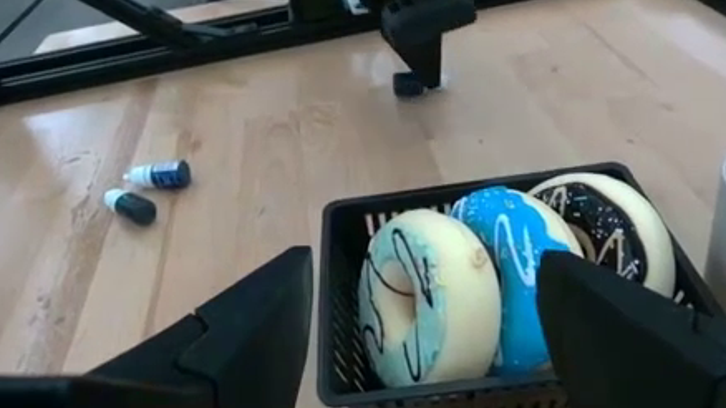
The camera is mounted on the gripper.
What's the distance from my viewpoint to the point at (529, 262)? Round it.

roughly 0.20 m

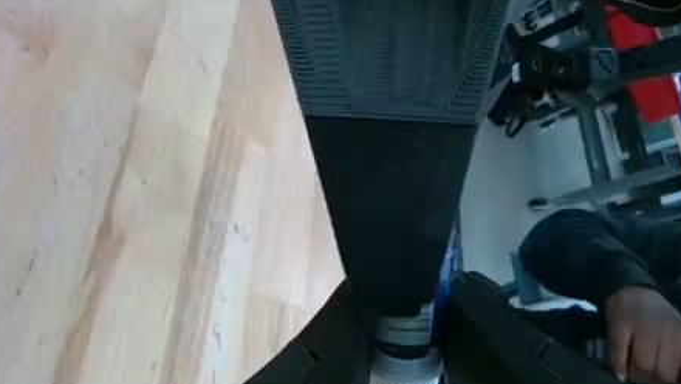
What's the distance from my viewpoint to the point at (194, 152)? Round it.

roughly 0.30 m

